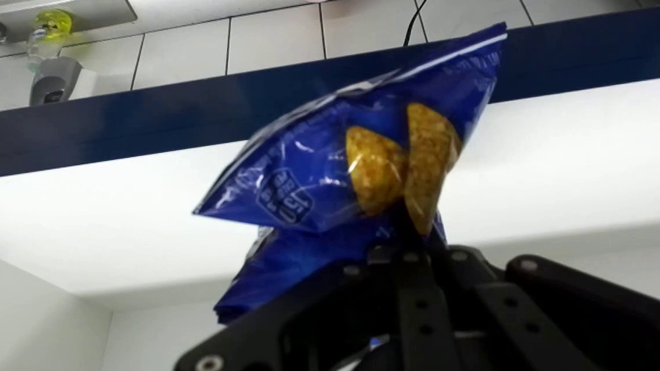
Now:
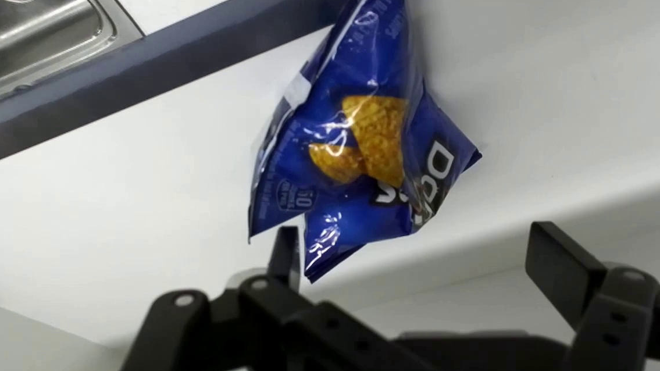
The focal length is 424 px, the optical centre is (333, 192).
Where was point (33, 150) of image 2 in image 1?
[82, 166]
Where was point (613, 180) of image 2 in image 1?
[490, 232]
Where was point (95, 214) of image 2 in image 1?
[111, 209]
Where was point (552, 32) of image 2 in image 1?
hidden
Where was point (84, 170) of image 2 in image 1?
[115, 182]
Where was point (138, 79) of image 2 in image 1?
[173, 132]
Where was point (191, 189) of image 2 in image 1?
[191, 202]
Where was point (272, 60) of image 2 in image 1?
hidden
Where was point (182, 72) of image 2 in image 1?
[208, 135]
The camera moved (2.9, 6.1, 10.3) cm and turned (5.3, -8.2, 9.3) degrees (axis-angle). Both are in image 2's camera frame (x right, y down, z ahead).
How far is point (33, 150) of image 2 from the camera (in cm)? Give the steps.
Same point in image 1: (82, 166)
Lens distortion: small
With the camera's turn undone = (82, 166) rotated by (-5.3, 8.2, -9.3) degrees = (160, 239)
Parallax in x = 160 − 33 = 127 px
Pixels from centre = 160 − 333 = -173 px
Depth = (focal length × move right − pixels from centre × move ahead) / parallax = (424 × 2.9 − (-173) × 10.3) / 127 = (1229.6 − (-1781.9)) / 127 = 3011.5 / 127 = 23.7 cm
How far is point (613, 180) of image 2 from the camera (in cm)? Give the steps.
Same point in image 1: (490, 232)
Lens distortion: small
With the camera's turn undone = (490, 232) rotated by (-5.3, 8.2, -9.3) degrees = (574, 243)
Parallax in y = 243 − 180 = 63 px
Pixels from centre = 243 − 192 = 51 px
Depth = (focal length × move down − pixels from centre × move ahead) / parallax = (424 × 6.1 − 51 × 10.3) / 63 = (2586.4 − 525.3) / 63 = 2061.1 / 63 = 32.7 cm
